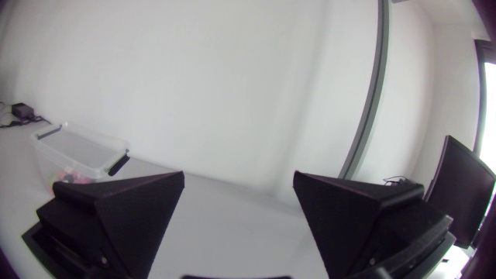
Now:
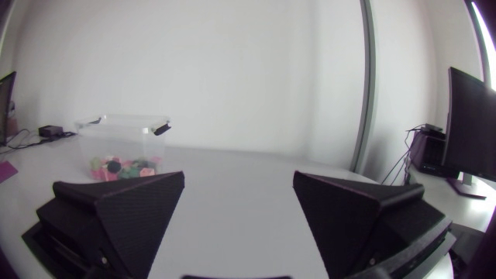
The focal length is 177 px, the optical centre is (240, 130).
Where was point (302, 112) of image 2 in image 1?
[281, 147]
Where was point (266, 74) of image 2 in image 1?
[251, 100]
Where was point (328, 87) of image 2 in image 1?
[315, 124]
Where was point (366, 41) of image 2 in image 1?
[370, 88]
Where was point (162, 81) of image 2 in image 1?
[135, 85]
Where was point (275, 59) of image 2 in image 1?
[264, 84]
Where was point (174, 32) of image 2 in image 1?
[158, 31]
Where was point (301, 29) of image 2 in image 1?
[302, 56]
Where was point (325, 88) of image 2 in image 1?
[311, 125]
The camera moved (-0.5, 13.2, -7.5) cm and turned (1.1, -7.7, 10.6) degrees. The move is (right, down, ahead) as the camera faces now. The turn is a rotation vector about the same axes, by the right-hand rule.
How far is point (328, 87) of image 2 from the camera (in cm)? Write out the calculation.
Match in image 1: (315, 124)
Lens distortion: too large to triangulate
Estimated depth: about 78.6 cm
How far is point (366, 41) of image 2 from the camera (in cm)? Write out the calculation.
Match in image 1: (370, 88)
Lens distortion: too large to triangulate
Estimated depth: about 53.4 cm
